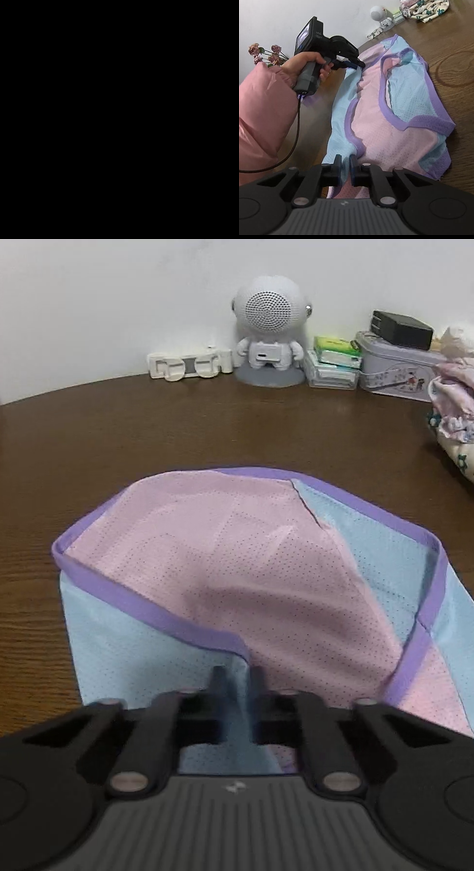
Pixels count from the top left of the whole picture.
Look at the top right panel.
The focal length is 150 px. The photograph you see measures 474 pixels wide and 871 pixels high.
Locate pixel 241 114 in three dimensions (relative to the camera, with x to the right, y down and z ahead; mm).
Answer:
(-201, -7, 201)

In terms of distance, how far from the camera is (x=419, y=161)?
0.356 ft

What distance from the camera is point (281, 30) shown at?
2.788 feet

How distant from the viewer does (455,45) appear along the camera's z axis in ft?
0.60

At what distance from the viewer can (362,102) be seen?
0.26 meters

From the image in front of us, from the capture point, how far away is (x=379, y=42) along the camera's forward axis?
1.658ft

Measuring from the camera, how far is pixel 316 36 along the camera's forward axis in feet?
0.89

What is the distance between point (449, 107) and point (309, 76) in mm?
245

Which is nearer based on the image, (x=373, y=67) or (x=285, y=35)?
(x=373, y=67)

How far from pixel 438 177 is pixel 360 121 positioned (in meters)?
0.14

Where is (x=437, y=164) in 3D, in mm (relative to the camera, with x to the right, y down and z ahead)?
(65, 37, 100)

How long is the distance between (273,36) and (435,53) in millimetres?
1185

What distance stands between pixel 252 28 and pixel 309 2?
0.67m

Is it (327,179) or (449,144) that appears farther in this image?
(449,144)

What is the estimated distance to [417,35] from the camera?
321 millimetres

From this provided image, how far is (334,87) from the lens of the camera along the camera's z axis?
52.9 cm

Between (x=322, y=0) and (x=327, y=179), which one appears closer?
(x=327, y=179)
